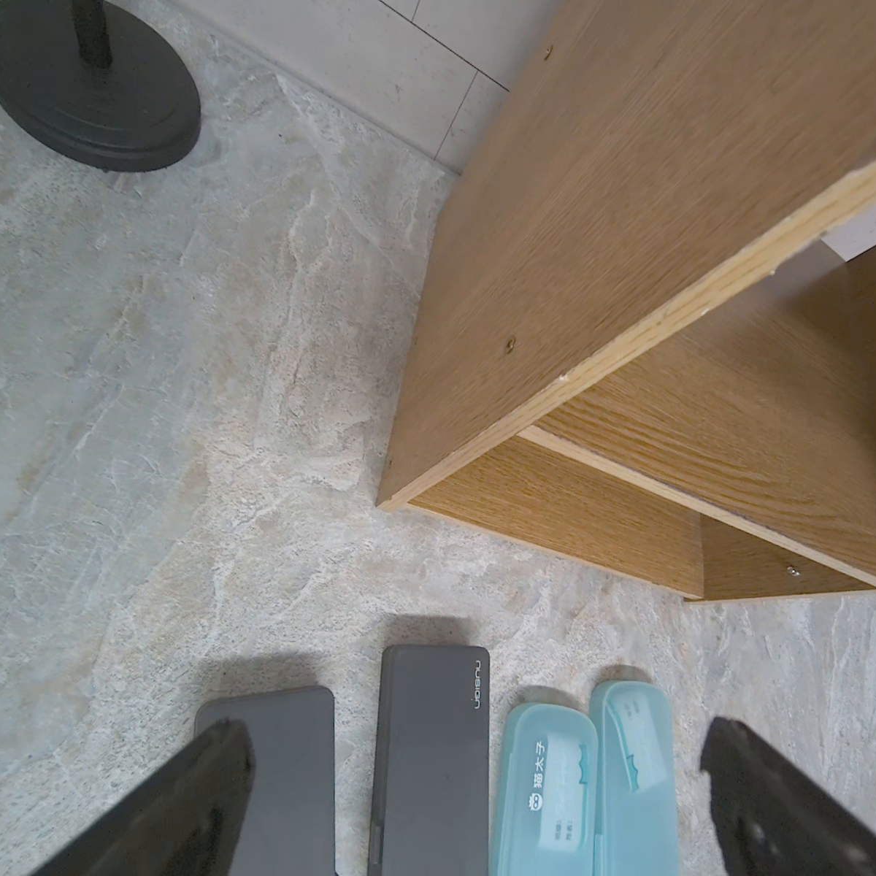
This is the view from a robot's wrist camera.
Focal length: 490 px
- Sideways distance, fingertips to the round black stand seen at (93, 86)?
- Approximately 9.3 inches to the left.
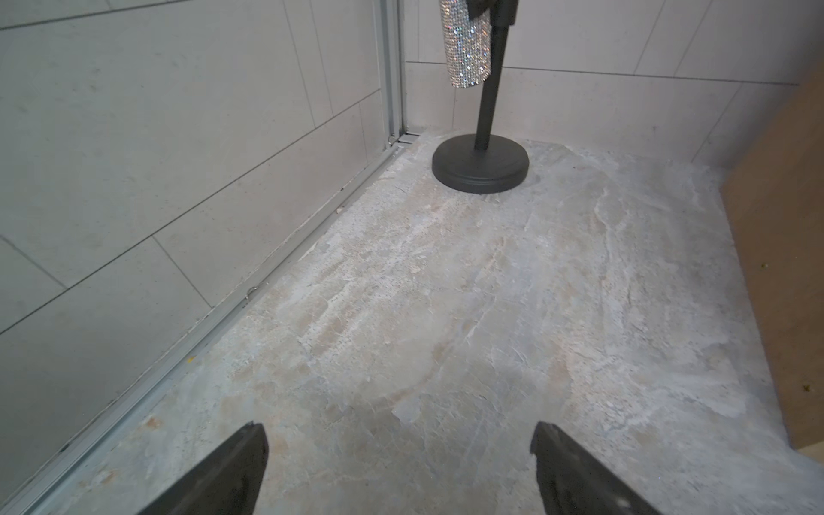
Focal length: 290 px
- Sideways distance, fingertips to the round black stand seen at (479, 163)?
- Approximately 3.4 inches to the right.
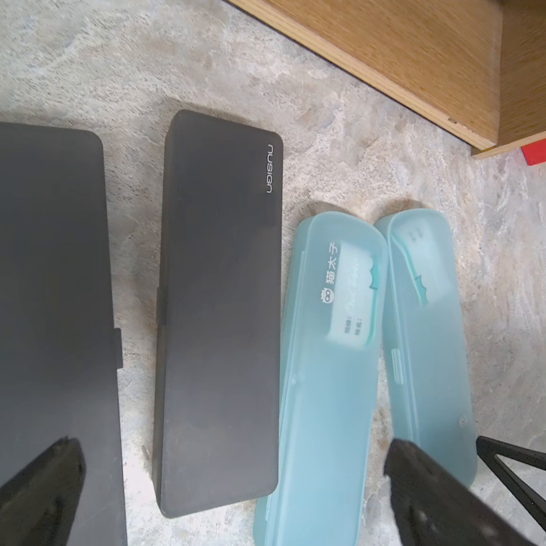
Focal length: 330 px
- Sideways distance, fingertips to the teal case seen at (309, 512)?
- Approximately 1.8 inches to the right.
